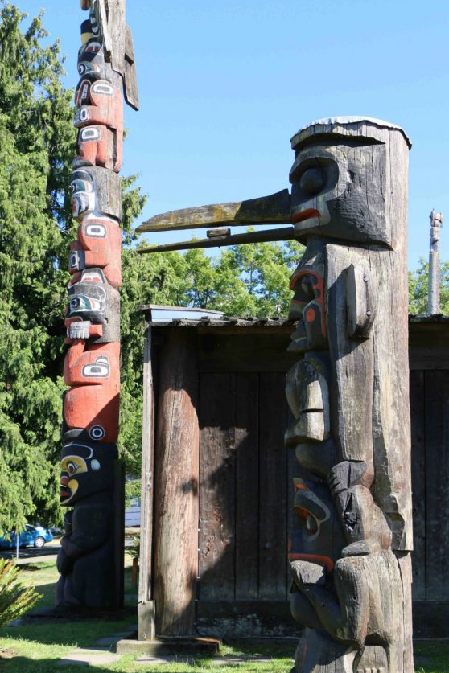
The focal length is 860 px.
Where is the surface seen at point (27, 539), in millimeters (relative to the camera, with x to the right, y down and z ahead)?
(-6317, 6536, 27855)

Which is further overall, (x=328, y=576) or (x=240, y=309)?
(x=240, y=309)

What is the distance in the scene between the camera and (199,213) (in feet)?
22.9

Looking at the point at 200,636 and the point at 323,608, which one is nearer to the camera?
the point at 323,608

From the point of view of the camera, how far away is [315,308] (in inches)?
245

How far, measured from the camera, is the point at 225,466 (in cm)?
969

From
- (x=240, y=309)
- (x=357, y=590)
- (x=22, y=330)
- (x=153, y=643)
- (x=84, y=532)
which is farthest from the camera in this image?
(x=240, y=309)

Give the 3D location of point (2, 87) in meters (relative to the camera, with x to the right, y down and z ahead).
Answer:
(-5.56, -6.23, 21.34)

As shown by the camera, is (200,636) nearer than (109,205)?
Yes

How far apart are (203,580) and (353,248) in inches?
190

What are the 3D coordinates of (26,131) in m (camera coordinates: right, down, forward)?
(-5.14, -5.34, 22.24)

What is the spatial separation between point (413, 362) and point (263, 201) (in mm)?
3571

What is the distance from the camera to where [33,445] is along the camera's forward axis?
64.9 feet

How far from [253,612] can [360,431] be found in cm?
423

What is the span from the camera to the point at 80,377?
12860 millimetres

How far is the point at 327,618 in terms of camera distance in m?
5.66

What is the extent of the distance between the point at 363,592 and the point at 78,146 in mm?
10393

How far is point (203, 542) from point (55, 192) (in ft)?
50.7

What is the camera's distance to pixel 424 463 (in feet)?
30.8

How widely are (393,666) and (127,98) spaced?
11.8m

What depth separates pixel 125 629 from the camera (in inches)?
417

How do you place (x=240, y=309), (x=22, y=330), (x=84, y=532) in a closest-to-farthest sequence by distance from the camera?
(x=84, y=532), (x=22, y=330), (x=240, y=309)

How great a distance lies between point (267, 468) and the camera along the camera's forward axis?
31.7 ft
